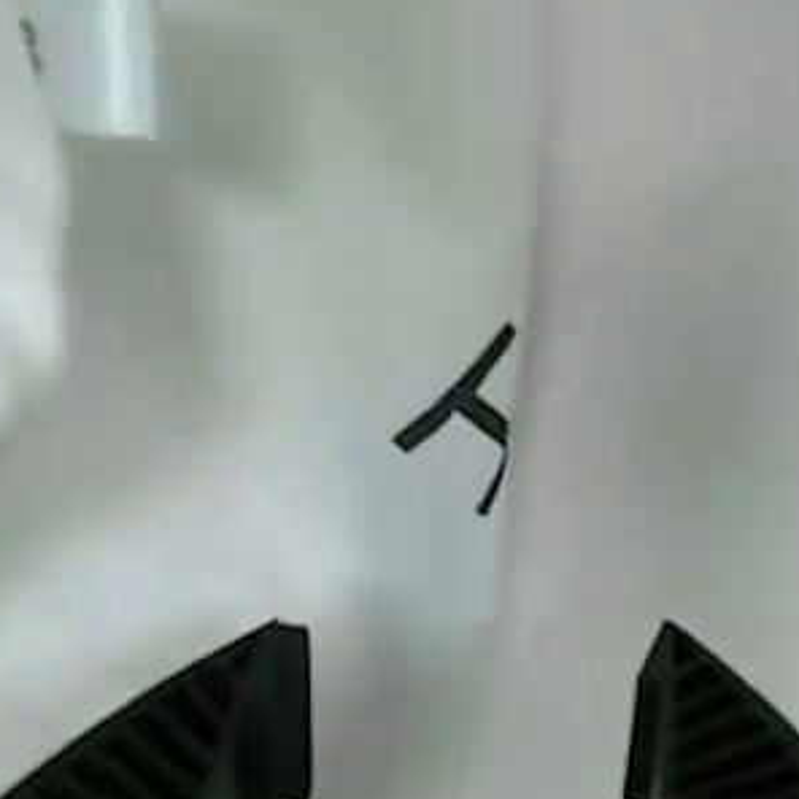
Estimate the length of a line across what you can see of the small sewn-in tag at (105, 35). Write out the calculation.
Actual size ≈ 1.3 cm
Endpoints: (27, 37), (156, 34)
Size in the image = √((156 - 27)² + (37 - 34)²) = 129 px
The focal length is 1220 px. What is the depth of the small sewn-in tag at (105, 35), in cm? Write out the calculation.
Depth = focal length · actual size / size in the image = 1220 · 1.3 / 129 = 12.3 cm
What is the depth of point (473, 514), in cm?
16.1
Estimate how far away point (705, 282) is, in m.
0.152
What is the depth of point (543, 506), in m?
0.163
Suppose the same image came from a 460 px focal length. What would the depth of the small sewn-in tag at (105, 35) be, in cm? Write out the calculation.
Depth = focal length · actual size / size in the image = 460 · 1.3 / 129 = 4.6 cm
